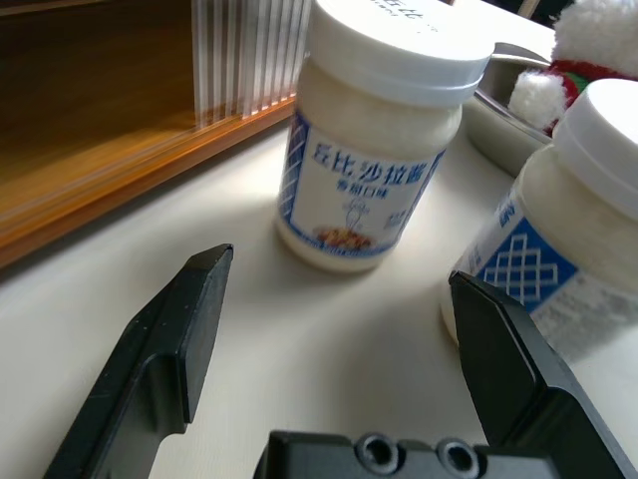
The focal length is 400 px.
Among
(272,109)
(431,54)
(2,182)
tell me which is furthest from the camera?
(272,109)

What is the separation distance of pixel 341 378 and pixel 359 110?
0.087 meters

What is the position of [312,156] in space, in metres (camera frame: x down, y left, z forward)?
(-0.029, 0.002, 0.133)

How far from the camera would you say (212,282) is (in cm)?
8.7

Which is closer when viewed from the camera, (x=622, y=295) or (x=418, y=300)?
(x=622, y=295)

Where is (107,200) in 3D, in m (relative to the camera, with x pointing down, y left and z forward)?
(-0.017, 0.086, 0.158)

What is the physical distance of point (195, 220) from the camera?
0.168 meters

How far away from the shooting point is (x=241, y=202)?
0.591ft

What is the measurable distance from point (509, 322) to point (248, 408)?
3.17 inches

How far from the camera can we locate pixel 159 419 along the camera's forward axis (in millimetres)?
72

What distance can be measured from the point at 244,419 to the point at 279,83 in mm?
174

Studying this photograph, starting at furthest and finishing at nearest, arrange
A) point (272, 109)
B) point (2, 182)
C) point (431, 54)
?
point (272, 109), point (2, 182), point (431, 54)

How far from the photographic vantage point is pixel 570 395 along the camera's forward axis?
0.067 metres

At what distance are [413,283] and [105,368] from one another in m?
0.126

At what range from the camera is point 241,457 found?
4.32 inches

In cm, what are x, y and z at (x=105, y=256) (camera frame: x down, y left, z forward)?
(0.6, 8.0, 14.6)

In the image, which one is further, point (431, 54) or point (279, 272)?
point (279, 272)

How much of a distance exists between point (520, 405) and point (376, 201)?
0.081m

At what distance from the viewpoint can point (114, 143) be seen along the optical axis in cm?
18.5

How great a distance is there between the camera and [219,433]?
0.373 feet

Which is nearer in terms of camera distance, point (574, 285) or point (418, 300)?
point (574, 285)

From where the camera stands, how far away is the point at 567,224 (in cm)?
10.9
